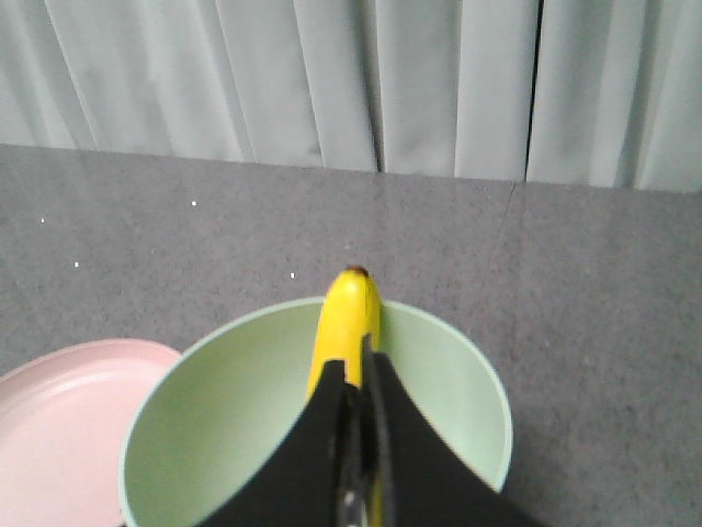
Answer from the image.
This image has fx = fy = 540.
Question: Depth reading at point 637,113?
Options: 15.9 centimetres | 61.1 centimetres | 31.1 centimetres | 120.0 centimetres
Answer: 61.1 centimetres

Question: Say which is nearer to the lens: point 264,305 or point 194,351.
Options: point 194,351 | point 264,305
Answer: point 194,351

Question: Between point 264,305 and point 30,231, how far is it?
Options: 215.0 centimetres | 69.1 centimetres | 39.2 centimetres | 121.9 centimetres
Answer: 39.2 centimetres

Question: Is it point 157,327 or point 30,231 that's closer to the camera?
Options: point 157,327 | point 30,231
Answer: point 157,327

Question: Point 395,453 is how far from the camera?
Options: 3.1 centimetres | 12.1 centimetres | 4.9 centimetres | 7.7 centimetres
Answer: 7.7 centimetres

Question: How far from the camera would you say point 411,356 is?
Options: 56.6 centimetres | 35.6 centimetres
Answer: 35.6 centimetres

